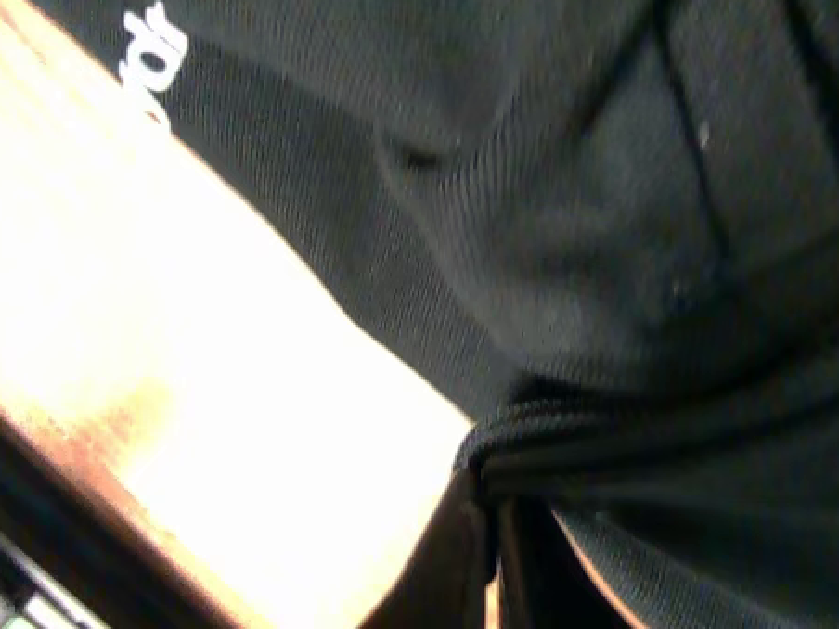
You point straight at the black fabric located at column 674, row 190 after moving 24 mm right and 52 mm up.
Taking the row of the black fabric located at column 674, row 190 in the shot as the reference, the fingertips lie below it.
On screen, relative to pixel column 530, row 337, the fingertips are lower.
